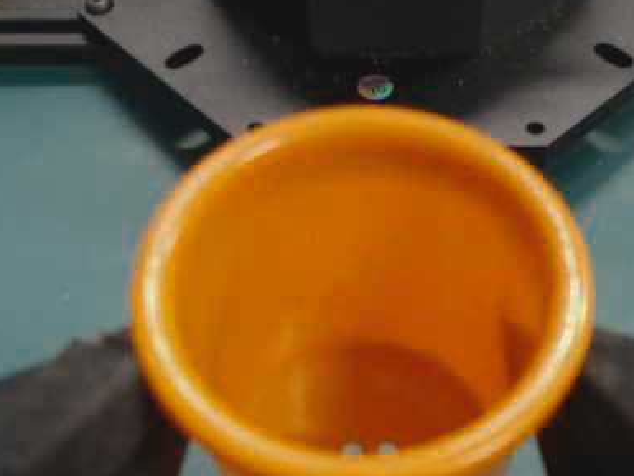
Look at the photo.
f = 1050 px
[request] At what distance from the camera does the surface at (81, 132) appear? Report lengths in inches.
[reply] 10.9in.
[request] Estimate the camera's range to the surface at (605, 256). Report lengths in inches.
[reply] 9.5in.
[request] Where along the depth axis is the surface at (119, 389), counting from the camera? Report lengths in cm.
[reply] 12.8cm.
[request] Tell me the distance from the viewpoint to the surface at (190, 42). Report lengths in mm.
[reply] 288mm.
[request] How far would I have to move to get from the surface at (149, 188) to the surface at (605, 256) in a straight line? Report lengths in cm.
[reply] 11.2cm.
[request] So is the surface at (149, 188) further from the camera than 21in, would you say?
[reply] No.
